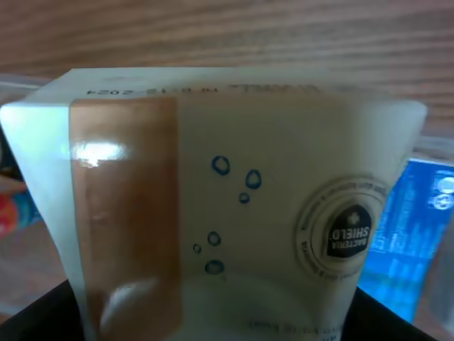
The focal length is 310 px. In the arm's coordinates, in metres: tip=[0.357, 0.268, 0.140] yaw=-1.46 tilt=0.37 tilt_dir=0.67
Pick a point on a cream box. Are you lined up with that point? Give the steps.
Cream box: pixel (217, 189)
Where the gripper would land: (203, 282)
Error right in the picture: about 0.008 m
Error up in the picture: about 0.034 m
Picture right, in the arm's axes = (cos(yaw), sin(yaw)) = (cos(-1.46), sin(-1.46)) = (0.111, -0.994)
Picture up, in the arm's axes = (-sin(yaw), cos(yaw)) = (0.994, 0.111)
Move = error right * picture right + error up * picture up = 0.008 * (0.111, -0.994) + 0.034 * (0.994, 0.111) = (0.035, -0.004) m
Target = tip + move = (0.357, 0.268) + (0.035, -0.004) = (0.392, 0.264) m
Distance to move = sqrt(0.035^2 + (-0.004)^2) = 0.035 m
Lined up (within 0.02 m)? 0.035 >= 0.02, so no
